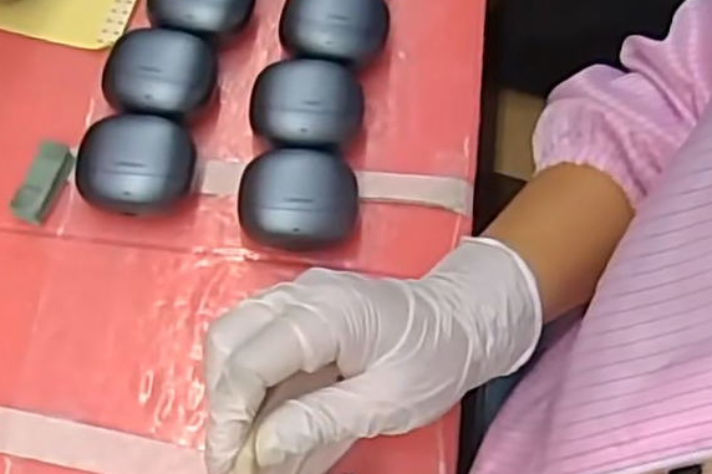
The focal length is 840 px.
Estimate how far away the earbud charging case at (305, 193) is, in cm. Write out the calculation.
Edges: (237, 201), (358, 201)
Physical size ≈ 5.9 cm
Apparent size = 358 − 237 = 121 px
Distance from the camera = focal length × physical size / apparent size = 840 × 5.9 / 121 = 41.0 cm
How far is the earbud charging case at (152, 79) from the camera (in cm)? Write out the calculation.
Edges: (102, 74), (217, 74)
Physical size ≈ 6.0 cm
Apparent size = 217 − 102 = 115 px
Distance from the camera = focal length × physical size / apparent size = 840 × 6.0 / 115 = 43.8 cm
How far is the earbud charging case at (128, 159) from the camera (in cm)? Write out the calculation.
Edges: (76, 164), (195, 164)
Physical size ≈ 5.9 cm
Apparent size = 195 − 76 = 119 px
Distance from the camera = focal length × physical size / apparent size = 840 × 5.9 / 119 = 41.6 cm
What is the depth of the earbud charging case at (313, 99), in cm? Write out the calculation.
Edges: (250, 104), (363, 104)
Physical size ≈ 5.8 cm
Apparent size = 363 − 250 = 113 px
Distance from the camera = focal length × physical size / apparent size = 840 × 5.8 / 113 = 43.1 cm
